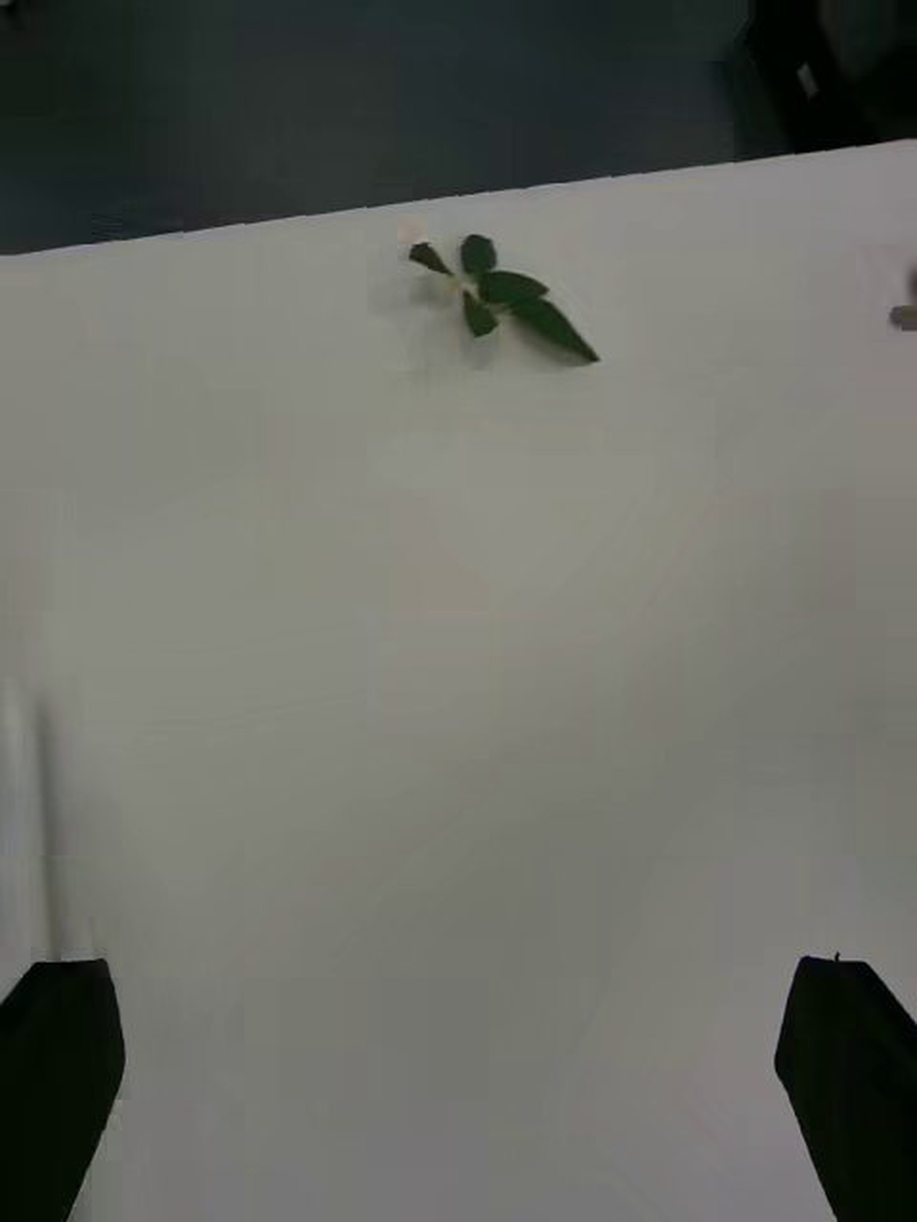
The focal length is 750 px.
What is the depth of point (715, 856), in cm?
48.3
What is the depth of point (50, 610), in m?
0.378
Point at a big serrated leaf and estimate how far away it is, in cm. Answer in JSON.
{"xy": [491, 287], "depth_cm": 52.5}
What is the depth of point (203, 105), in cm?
142.5
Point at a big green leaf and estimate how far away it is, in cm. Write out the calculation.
Position in the image: (539, 316)
Opposite edges: (519, 300), (599, 359)
Span in pixels = √((599 - 519)² + (359 - 300)²) = 99 px
Real span ≈ 7.2 cm
Depth = focal length × real span / span in pixels = 750 × 7.2 / 99 = 54.5 cm
